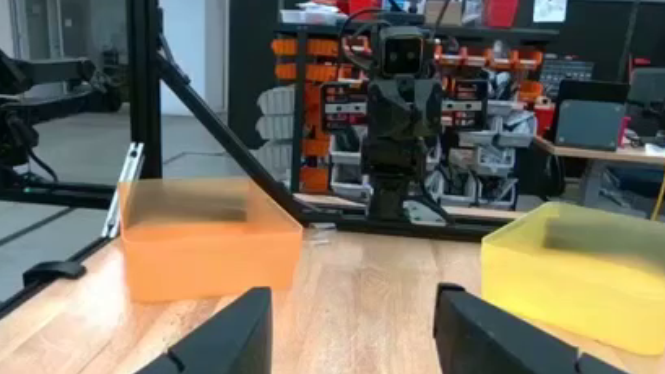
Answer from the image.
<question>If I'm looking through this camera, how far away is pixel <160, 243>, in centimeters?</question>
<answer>Approx. 49.1 centimeters</answer>
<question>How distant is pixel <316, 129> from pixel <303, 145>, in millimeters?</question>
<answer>Approx. 114 millimeters</answer>
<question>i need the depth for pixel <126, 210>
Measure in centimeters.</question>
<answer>Approx. 65.0 centimeters</answer>
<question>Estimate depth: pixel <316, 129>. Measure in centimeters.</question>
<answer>Approx. 271.9 centimeters</answer>
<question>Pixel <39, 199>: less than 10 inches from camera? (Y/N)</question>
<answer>N</answer>
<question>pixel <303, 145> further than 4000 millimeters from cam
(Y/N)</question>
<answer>N</answer>
